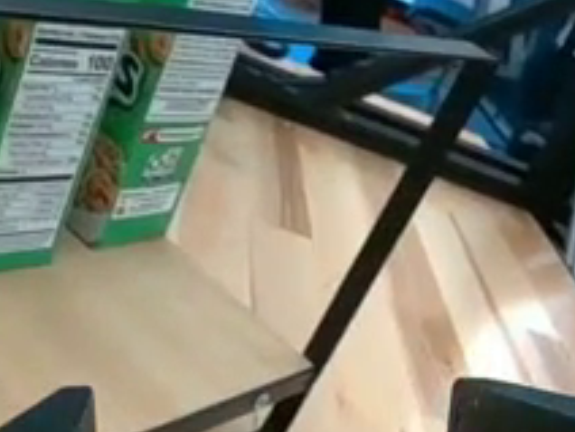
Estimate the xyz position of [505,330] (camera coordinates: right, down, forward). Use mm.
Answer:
(148, 79, 620)

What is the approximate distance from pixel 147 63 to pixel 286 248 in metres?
0.27

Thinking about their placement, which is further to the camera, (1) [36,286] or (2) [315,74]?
(2) [315,74]

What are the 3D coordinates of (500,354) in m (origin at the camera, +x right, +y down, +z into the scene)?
(0.136, 0.090, 0.580)

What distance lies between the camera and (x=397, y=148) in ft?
2.74

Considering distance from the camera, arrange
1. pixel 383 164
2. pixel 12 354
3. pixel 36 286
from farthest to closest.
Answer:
pixel 383 164, pixel 36 286, pixel 12 354

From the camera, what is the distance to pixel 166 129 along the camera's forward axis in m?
0.35

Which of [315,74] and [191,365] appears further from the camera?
[315,74]

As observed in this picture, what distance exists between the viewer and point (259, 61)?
0.83 meters

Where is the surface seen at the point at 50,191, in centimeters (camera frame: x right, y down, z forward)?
(-9.0, -0.9, 32.4)

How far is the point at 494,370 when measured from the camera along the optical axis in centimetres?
55.5

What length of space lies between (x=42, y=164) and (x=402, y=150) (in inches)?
21.88

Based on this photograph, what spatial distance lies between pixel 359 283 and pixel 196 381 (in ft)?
0.26

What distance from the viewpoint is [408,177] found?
33.6 cm

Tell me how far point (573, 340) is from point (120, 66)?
1.436 feet

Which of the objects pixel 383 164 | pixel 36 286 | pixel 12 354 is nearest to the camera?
pixel 12 354

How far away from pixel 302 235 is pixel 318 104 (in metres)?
0.24

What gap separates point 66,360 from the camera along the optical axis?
301 mm

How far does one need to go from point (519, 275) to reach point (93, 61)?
0.50 metres

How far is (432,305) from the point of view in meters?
0.61

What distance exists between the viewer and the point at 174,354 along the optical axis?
1.102 feet

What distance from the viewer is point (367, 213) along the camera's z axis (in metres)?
0.69
